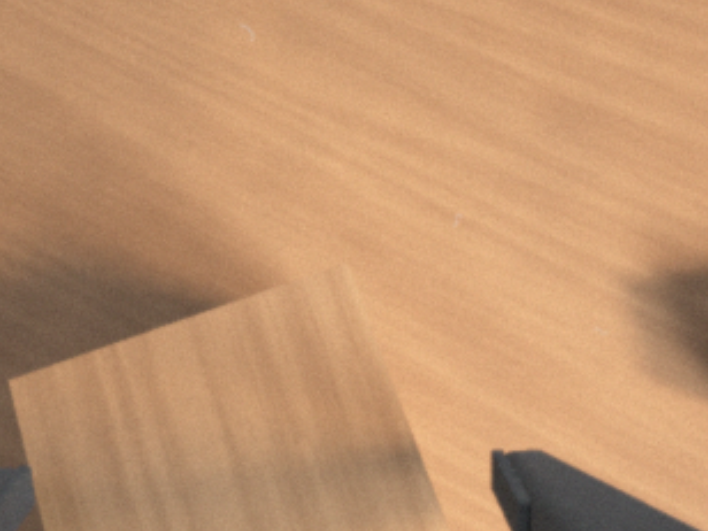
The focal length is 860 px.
How far does the camera sit from the block at pixel 235,511?
[a] 335mm
[b] 212mm
[c] 135mm
[d] 528mm
[c]
Let me know the depth of the surface at 54,242.
[a] 214mm
[b] 925mm
[c] 1926mm
[d] 445mm
[a]
The surface at 318,378 vs the surface at 74,270: is the first one farther from the camera?
[a] No
[b] Yes
[a]
Find the distance between the surface at 355,182 and the camera.
[a] 145mm
[b] 218mm
[c] 64mm
[d] 96mm
[b]
Please compute the straight-line distance between the surface at 54,242 and the block at pixel 235,511.
[a] 107mm
[b] 224mm
[c] 51mm
[d] 25mm
[a]
Depth of the surface at 194,173 from the viewer?
[a] 648mm
[b] 1114mm
[c] 377mm
[d] 219mm
[d]
